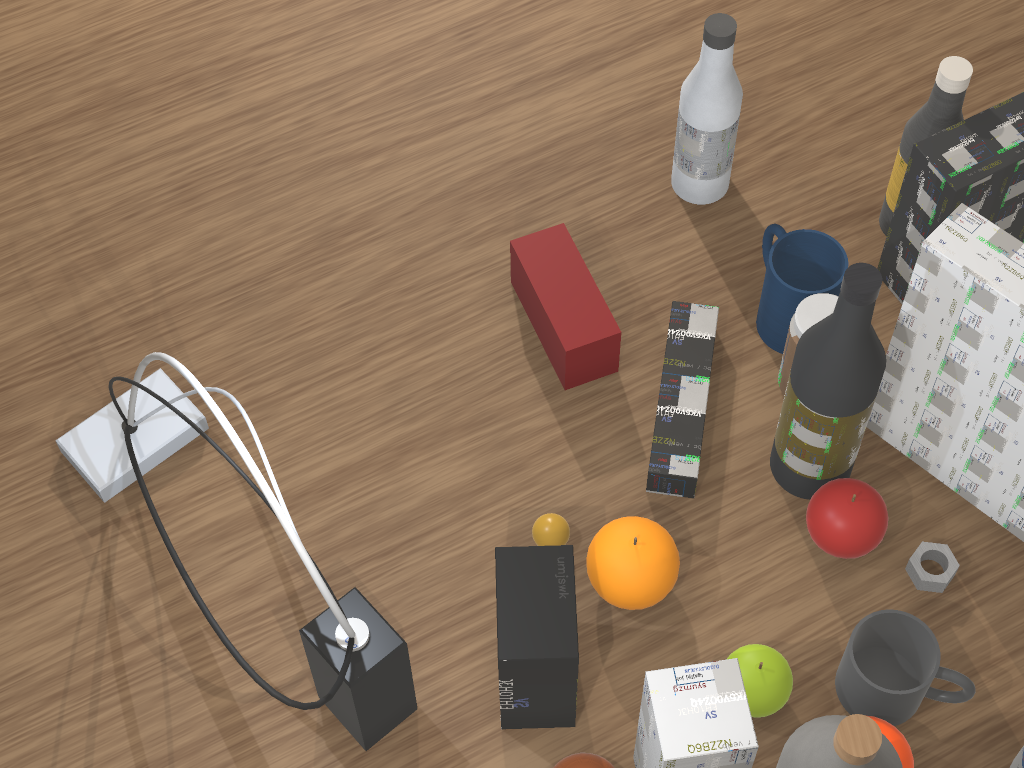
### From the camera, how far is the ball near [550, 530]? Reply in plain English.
About 1.53 m.

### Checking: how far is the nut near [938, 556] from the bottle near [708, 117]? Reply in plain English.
It's about 0.47 m.

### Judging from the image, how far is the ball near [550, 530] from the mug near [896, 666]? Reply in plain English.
Around 0.32 m, point to point.

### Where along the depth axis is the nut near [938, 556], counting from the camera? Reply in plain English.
Roughly 1.53 m.

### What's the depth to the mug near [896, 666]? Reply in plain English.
1.49 m or so.

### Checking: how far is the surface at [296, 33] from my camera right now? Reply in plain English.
That's 1.89 m.

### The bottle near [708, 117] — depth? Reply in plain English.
That's 1.64 m.

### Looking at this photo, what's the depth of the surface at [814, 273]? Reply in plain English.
Estimated at 1.66 m.

